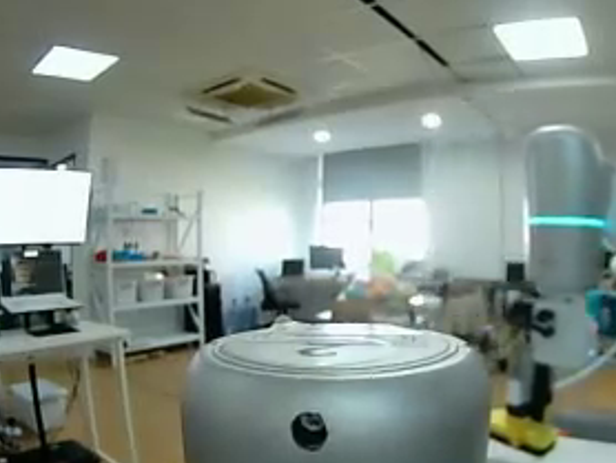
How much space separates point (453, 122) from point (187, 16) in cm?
307.3

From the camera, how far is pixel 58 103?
415.1cm

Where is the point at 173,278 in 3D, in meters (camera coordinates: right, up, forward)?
(-1.471, -0.481, 4.989)

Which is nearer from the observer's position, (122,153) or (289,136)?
(122,153)

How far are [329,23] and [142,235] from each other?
3.111 meters

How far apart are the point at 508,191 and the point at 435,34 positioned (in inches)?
95.54

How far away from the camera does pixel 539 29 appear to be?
8.900 feet

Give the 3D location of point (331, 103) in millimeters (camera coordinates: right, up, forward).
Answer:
(223, 1336, 4740)

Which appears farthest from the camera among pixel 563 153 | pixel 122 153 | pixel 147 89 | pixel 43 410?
pixel 122 153

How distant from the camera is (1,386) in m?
2.482

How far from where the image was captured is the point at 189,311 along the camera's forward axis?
5250mm

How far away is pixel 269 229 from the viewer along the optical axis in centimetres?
609.6

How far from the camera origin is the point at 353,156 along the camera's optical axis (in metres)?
5.787

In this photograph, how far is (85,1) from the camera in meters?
2.450

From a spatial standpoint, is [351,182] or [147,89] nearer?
[147,89]

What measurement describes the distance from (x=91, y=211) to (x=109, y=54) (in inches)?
73.60

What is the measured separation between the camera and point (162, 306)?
500.4 cm

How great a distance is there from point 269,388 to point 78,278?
5195 millimetres

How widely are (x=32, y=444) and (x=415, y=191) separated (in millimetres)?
4621

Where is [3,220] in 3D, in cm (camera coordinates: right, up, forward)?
(-138.6, 9.9, 181.8)

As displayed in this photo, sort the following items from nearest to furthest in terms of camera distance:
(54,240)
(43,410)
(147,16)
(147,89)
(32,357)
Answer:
(32,357) < (54,240) < (43,410) < (147,16) < (147,89)

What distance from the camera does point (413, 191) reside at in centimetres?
540.7

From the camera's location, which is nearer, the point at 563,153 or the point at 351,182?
the point at 563,153
